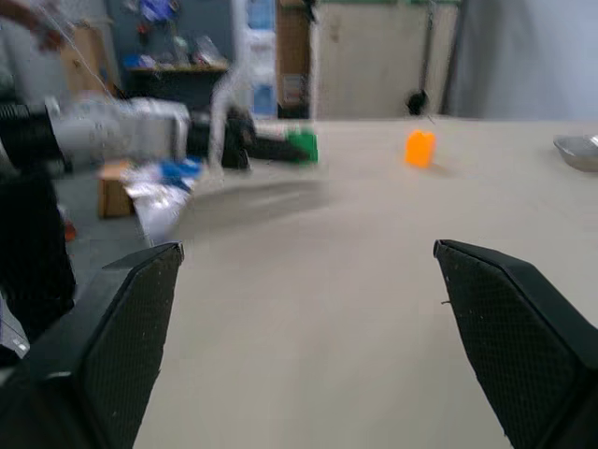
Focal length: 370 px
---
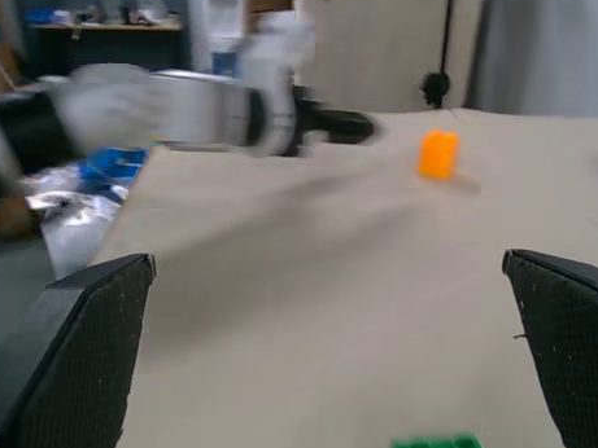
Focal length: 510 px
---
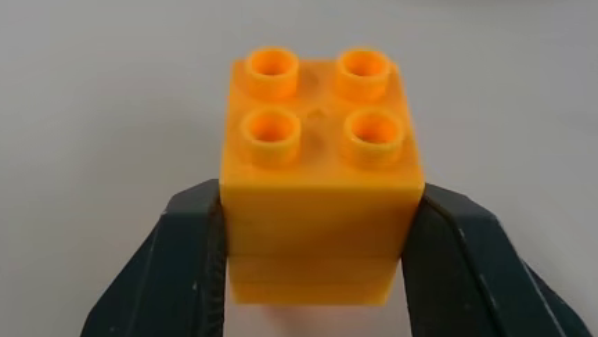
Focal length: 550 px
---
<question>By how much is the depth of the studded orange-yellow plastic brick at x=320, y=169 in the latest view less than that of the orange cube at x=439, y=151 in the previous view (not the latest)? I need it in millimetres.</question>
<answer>441 mm</answer>
